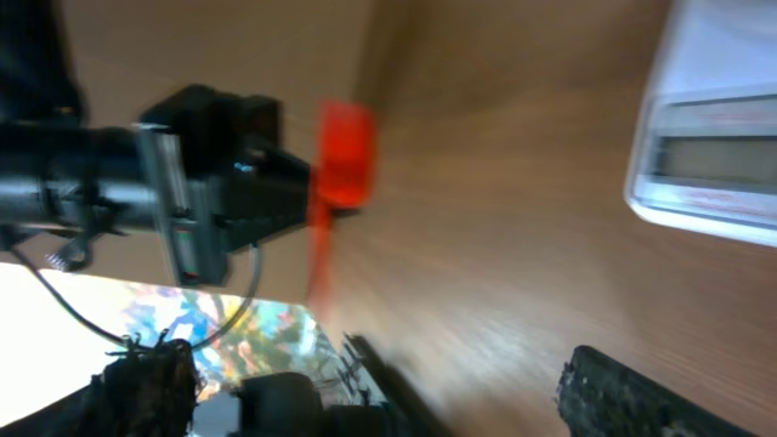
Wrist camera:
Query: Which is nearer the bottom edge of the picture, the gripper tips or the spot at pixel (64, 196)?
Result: the gripper tips
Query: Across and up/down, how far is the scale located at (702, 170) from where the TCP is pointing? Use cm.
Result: right 15.1 centimeters / up 1.4 centimeters
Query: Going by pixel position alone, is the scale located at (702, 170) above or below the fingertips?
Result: above
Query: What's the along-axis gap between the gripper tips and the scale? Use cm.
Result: roughly 10.8 centimeters
